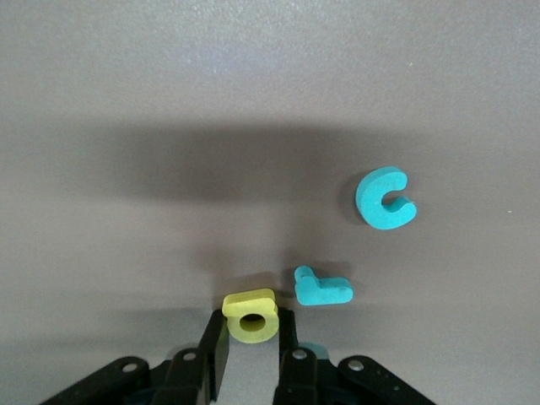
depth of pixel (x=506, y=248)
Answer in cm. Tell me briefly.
Looks like 15.0 centimeters.
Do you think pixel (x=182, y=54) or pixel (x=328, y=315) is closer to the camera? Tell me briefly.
Should be pixel (x=182, y=54).
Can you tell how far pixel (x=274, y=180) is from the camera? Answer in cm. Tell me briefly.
The depth is 13.3 centimeters.
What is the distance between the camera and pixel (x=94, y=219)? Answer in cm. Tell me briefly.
Depth: 13.5 centimeters.
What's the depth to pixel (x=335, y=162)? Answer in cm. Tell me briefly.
It's about 13.1 centimeters away.
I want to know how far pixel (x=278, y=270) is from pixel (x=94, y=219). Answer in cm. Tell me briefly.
Around 8.1 centimeters.
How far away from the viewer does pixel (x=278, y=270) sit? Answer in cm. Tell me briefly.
14.9 centimeters, roughly.
